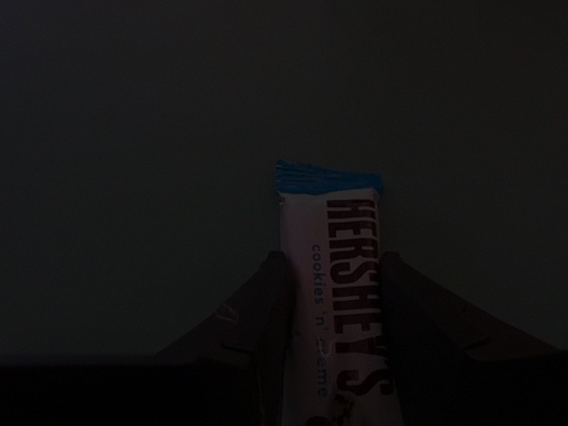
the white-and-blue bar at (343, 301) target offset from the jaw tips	right: 1 mm / down: 5 mm / back: 4 mm
